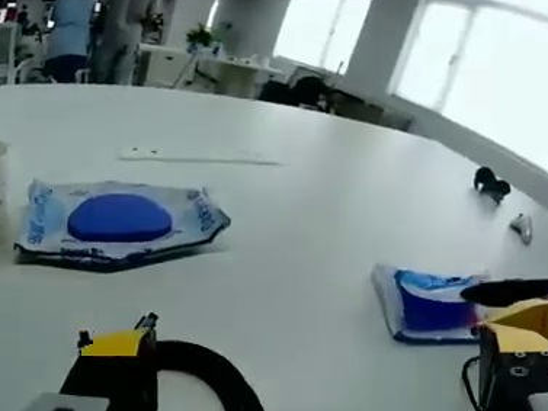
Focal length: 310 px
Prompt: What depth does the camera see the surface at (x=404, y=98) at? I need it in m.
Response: About 2.602 meters from the camera.

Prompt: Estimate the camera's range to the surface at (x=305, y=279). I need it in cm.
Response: It's about 30.3 centimeters away.

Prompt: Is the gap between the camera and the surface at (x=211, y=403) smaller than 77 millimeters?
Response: no

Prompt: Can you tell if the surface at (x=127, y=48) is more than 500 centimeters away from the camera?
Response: no

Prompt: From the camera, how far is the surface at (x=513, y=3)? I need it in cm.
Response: It's 152.0 centimeters away.

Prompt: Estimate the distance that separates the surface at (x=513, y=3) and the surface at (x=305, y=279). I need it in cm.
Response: Looks like 283.6 centimeters.

